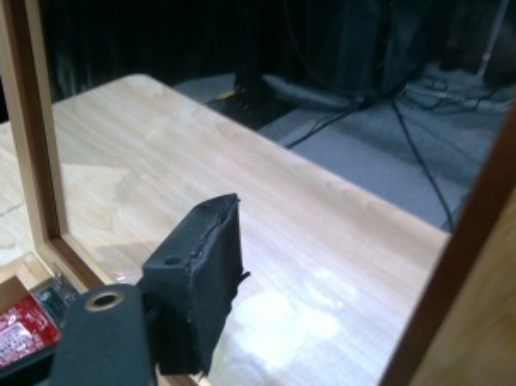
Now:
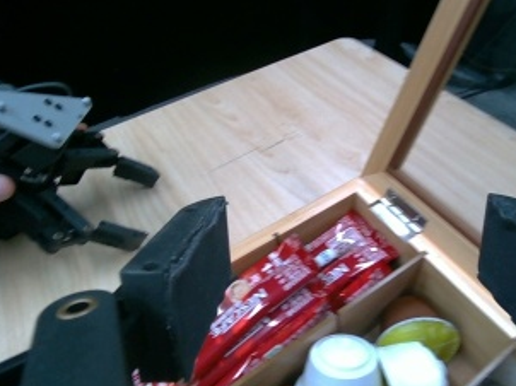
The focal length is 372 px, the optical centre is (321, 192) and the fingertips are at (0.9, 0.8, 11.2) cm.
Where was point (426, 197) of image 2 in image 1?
[83, 270]
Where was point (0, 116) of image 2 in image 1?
out of view
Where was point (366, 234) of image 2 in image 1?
[39, 330]
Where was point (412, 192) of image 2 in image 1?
[72, 265]
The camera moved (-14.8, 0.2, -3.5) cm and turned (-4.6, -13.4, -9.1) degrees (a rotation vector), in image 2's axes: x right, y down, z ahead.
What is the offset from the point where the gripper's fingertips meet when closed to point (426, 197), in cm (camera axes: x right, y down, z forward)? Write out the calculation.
Same point in image 1: (83, 270)
Lens distortion: small
Corrected for the turn = (83, 270) rotated by (4.6, 13.4, 9.1) degrees = (187, 205)
Disparity in x = 187 − 426 = -239 px
Pixels from centre = 187 − 321 = -134 px
Depth = (focal length × move right − pixels from centre × move ahead) / disparity = (372 × (-14.8) − (-134) × (-3.5)) / (-239) = (-5505.6 − 469) / (-239) = -5974.6 / (-239) = 25.0 cm
Right of the camera = (x − centre x) × depth / focal length = (426 − 321) × 25.0 / 372 = 7.1 cm
Down from the camera = (y − centre y) × depth / focal length = (197 − 192) × 25.0 / 372 = 0.3 cm
From the fingertips = (right, down, depth) − fingertips = (7.1, 0.3, 25.0) − (0.9, 0.8, 11.2) = (6.2, -0.5, 13.8) cm
Between the fingers? no
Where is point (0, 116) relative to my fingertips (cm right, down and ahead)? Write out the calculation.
Same point in image 1: out of view, so can't triangulate
Depth by eye ≈ 24.3 cm
Right of the camera ≈ -21.2 cm
Down from the camera ≈ -5.0 cm
From the fingertips = (right, down, depth) − fingertips = (-21.2, -5.0, 24.3) − (0.9, 0.8, 11.2) = (-22.1, -5.8, 13.1) cm
Between the fingers? no
